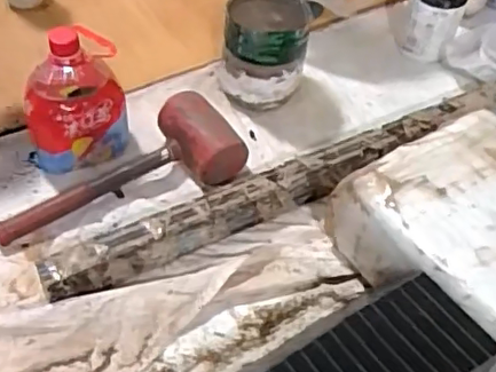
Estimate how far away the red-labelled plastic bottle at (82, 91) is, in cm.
72.3
